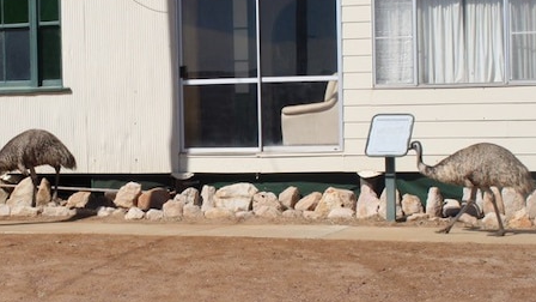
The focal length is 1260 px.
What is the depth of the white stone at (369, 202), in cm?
1418.8
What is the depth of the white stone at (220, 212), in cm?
1465.6
